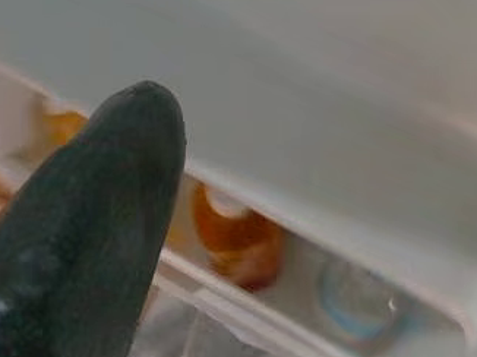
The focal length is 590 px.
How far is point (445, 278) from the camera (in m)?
0.199
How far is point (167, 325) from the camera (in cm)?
73.9
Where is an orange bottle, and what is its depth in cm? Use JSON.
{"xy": [243, 243], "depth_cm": 38.0}
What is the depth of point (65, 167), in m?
0.069
